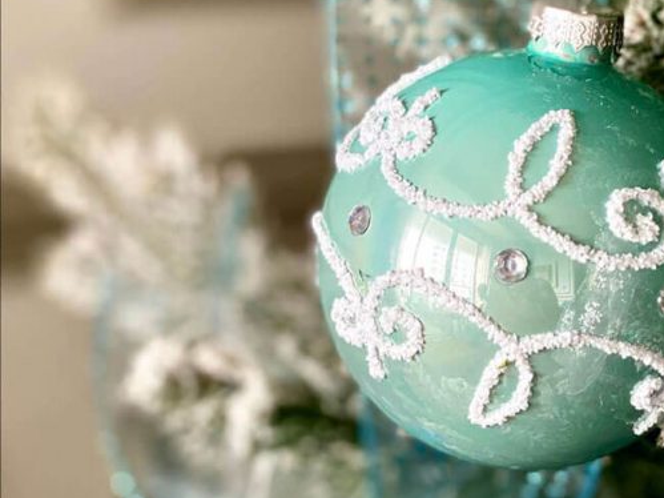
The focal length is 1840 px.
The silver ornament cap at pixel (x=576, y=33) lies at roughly 346 mm from the camera.
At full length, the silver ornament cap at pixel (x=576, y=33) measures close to 18 mm.
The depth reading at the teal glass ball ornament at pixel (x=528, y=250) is 327 mm.
